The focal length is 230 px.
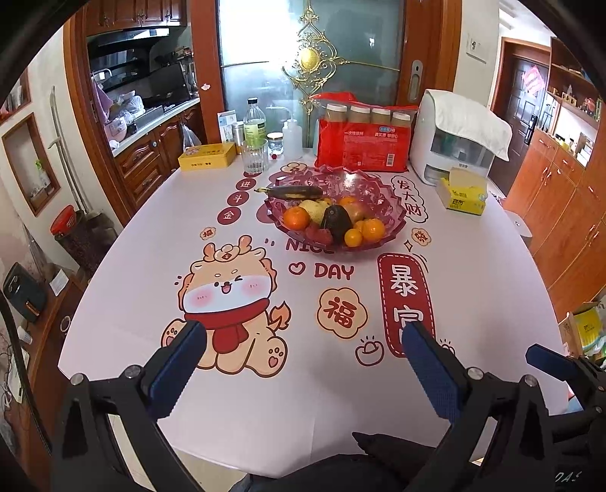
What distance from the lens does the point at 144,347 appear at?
30.5cm

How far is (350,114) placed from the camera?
0.540 m

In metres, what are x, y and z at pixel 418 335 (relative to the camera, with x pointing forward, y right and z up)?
(0.093, 0.054, -0.036)

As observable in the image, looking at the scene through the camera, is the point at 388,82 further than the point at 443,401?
Yes

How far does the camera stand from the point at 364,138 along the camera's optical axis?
0.571 metres

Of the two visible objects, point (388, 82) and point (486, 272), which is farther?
point (388, 82)

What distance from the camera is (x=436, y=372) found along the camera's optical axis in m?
0.073

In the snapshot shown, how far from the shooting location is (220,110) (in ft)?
2.232

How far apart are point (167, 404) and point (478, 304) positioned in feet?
1.635

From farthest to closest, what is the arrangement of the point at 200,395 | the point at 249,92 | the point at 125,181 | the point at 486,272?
the point at 125,181
the point at 249,92
the point at 486,272
the point at 200,395

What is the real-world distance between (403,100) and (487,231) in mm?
495

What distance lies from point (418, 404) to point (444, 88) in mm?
864

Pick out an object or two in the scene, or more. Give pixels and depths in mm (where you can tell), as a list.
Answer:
- cartoon-printed cloth [227,288]: 390 mm
- yellow tin [206,156]: 651 mm
- dark avocado [336,221]: 386 mm
- pink glass fruit bowl [383,191]
- dark banana [294,192]: 425 mm
- white appliance [455,140]: 496 mm

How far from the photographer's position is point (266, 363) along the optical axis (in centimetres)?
30.6

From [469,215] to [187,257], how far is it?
2.401 feet

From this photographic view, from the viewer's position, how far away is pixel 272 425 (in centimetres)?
24.6

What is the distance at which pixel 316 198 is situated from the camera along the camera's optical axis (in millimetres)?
461

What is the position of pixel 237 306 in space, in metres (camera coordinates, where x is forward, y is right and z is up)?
(0.366, -0.105, -0.081)
